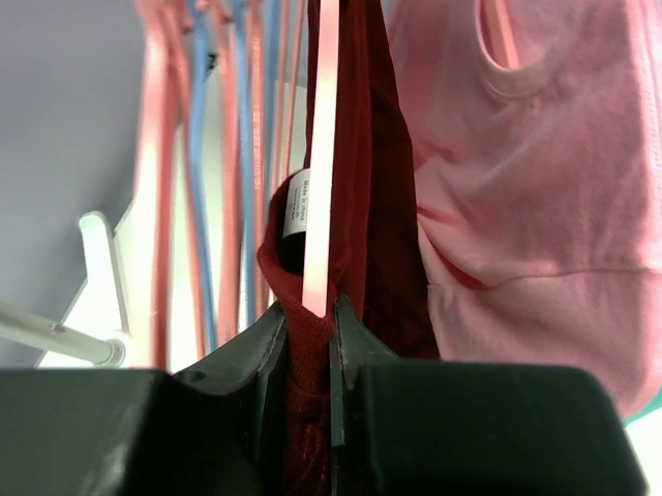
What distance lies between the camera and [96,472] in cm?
2.9

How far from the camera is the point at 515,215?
0.262m

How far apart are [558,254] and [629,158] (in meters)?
0.066

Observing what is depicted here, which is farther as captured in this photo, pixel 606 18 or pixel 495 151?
pixel 495 151

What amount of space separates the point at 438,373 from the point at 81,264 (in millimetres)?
580

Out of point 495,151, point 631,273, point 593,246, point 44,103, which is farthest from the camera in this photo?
point 44,103

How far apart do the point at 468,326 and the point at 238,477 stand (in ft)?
0.885

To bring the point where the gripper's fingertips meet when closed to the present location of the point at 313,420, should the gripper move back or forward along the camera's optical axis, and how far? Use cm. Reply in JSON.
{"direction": "back", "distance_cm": 4.8}

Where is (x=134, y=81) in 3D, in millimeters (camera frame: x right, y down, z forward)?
(-242, -219, 505)

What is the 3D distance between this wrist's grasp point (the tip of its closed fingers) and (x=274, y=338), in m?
0.052

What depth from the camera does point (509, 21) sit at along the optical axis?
0.260m

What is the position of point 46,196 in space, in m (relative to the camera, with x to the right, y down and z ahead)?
(-0.308, -0.063, 0.438)

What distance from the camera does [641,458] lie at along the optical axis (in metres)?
0.409

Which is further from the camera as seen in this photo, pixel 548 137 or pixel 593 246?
pixel 548 137

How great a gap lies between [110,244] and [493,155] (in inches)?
17.55

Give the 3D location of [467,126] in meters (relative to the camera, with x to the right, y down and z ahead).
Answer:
(0.115, -0.105, 0.331)

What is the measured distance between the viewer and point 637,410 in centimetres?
17.1

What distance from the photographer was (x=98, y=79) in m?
0.450

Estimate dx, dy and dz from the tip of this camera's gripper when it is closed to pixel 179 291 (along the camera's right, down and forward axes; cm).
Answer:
(-17.3, 2.9, 33.9)

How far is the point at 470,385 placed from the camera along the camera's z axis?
0.109 ft

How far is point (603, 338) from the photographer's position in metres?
0.185

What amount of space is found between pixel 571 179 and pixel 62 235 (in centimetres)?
51.8

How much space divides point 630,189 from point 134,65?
536mm

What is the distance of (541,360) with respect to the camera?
228mm

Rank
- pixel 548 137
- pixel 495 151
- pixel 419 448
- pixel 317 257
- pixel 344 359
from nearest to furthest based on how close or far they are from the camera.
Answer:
pixel 419 448, pixel 344 359, pixel 317 257, pixel 548 137, pixel 495 151

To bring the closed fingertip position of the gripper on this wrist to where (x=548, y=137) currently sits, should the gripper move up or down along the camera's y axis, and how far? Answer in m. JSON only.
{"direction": "up", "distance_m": 0.080}

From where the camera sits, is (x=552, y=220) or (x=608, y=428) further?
(x=552, y=220)
